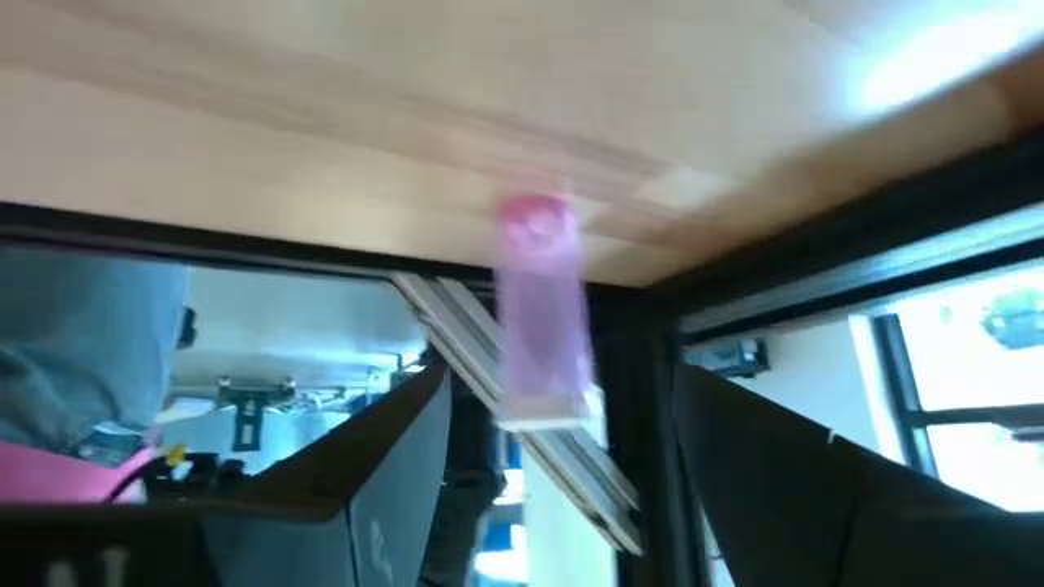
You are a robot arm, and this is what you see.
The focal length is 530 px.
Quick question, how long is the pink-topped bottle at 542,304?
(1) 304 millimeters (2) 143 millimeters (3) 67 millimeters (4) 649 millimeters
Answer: (3) 67 millimeters
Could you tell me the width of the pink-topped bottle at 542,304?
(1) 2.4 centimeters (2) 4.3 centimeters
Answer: (1) 2.4 centimeters
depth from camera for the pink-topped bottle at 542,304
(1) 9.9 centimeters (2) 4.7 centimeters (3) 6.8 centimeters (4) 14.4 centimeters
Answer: (4) 14.4 centimeters
